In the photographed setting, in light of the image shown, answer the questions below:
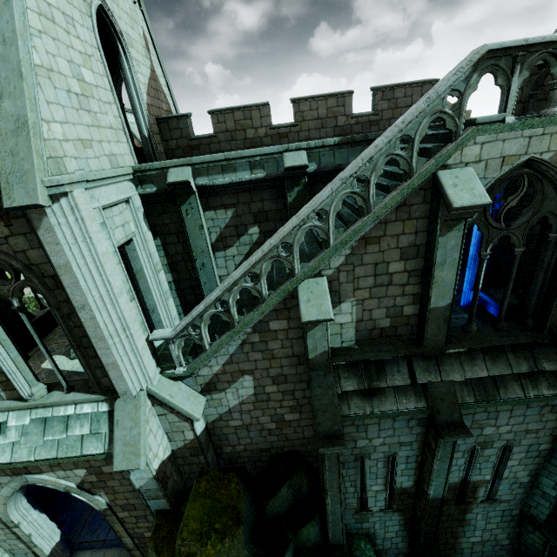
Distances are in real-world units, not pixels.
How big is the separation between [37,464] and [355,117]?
1511cm

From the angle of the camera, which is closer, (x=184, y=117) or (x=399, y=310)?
(x=399, y=310)

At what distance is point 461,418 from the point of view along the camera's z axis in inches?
283

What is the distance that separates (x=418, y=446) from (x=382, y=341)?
11.5ft

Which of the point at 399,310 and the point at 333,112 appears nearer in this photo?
the point at 399,310

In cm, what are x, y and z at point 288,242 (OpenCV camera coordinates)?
(24, -85, 655)

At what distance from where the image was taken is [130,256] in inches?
329

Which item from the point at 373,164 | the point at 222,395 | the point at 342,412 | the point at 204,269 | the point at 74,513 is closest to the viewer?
the point at 373,164

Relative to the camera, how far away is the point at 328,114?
10.8 meters

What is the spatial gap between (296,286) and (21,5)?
7422mm

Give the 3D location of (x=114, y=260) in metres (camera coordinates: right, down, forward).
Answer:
(-4.00, -0.43, 6.79)

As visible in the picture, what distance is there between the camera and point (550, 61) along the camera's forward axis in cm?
518

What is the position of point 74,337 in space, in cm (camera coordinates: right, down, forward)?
(-497, 143, 679)

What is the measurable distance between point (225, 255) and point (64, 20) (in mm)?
6719

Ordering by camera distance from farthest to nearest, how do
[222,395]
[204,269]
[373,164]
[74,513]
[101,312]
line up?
[74,513] → [204,269] → [222,395] → [101,312] → [373,164]

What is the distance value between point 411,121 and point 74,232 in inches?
279

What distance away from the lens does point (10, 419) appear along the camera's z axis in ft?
25.0

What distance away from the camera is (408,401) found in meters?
7.39

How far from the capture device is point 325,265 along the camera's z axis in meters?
6.87

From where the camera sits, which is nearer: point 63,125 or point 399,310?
point 63,125

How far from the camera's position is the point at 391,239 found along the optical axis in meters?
6.66

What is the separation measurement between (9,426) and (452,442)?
1199 centimetres

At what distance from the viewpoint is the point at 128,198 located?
782cm
